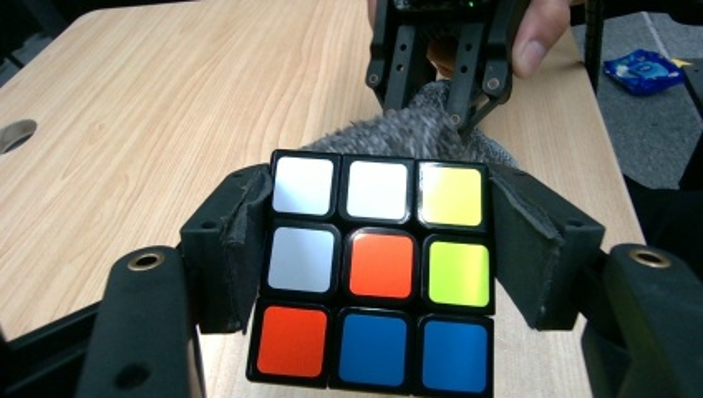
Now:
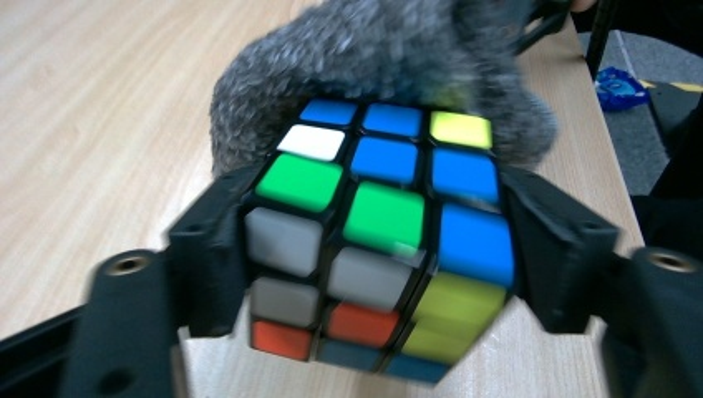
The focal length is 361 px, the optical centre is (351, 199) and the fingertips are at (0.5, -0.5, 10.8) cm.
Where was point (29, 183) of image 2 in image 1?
[93, 227]
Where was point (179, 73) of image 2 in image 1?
[208, 117]
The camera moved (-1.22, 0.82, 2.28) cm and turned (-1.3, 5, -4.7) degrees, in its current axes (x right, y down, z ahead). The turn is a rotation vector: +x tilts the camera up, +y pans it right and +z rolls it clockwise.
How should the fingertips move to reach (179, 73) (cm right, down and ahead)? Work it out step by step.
In image 1: (208, 117)
Lens distortion: small
With the camera's turn undone = (208, 117) rotated by (1.3, -5, 4.7) degrees = (177, 92)
Parallax in y = 92 - 73 = 19 px
Pixels from centre = 92 - 199 = -107 px
Depth = (focal length * move down - pixels from centre * move ahead) / parallax = (361 * 0.82 - (-107) * 2.28) / 19 = (296.02 - (-243.96)) / 19 = 539.98 / 19 = 28.4 cm
Right of the camera = (x - centre x) * depth / focal length = (179 - 351) * 28.4 / 361 = -13.5 cm
Down from the camera = (y - centre y) * depth / focal length = (73 - 199) * 28.4 / 361 = -9.9 cm
From the fingertips = (right, down, depth) - fingertips = (-13.5, -9.9, 28.4) - (0.5, -0.5, 10.8) = (-14.0, -9.4, 17.6) cm
Between the fingers? no
